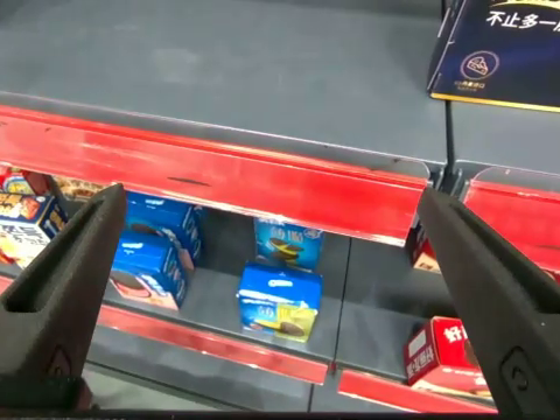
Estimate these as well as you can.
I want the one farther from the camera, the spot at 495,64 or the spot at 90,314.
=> spot at 495,64
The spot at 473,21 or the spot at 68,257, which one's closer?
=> spot at 68,257
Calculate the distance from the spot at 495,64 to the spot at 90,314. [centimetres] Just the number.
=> 22.7
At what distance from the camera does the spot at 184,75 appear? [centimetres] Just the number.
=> 24.4
